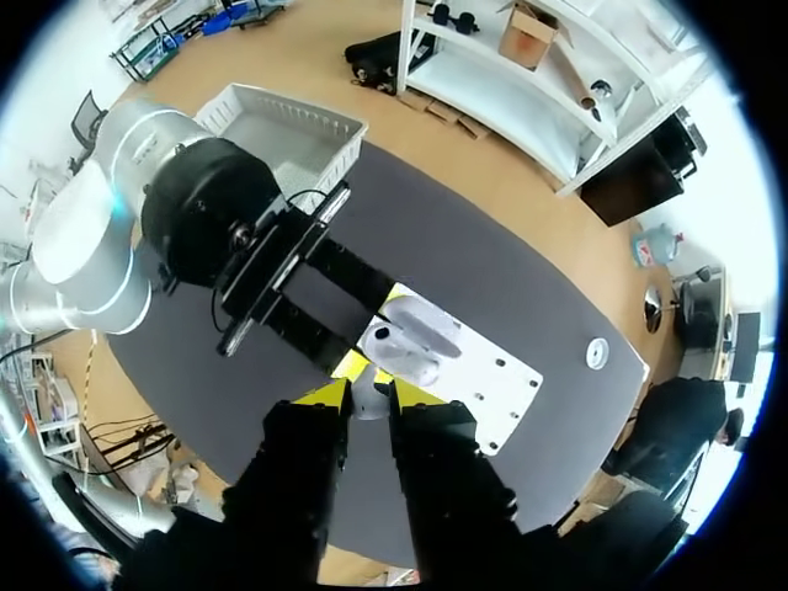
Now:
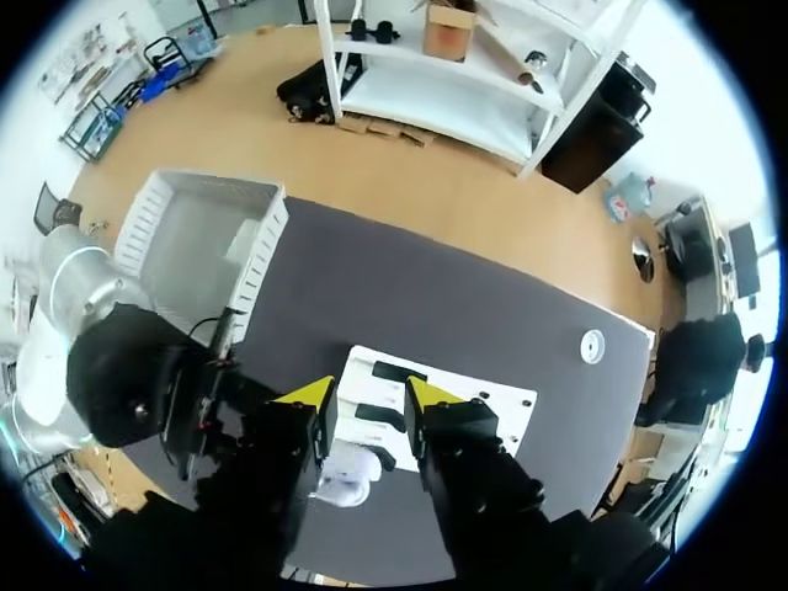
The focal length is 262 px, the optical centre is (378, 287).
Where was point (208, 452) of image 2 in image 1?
[268, 324]
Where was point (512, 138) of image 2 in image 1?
[561, 156]
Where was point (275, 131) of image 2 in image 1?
[335, 88]
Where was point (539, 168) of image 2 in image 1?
[579, 191]
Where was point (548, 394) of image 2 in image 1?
[553, 383]
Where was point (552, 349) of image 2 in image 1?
[564, 341]
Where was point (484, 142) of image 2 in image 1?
[534, 151]
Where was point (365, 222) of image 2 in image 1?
[429, 180]
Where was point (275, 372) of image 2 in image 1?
[312, 294]
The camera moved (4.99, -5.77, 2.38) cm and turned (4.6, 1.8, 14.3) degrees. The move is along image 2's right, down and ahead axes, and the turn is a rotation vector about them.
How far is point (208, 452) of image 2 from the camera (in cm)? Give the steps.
In image 1: (268, 324)
Lens distortion: too large to triangulate
Depth ≈ 11.4 cm
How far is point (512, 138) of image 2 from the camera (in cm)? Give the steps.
In image 1: (561, 156)
Lens distortion: too large to triangulate
Depth ≈ 115.5 cm
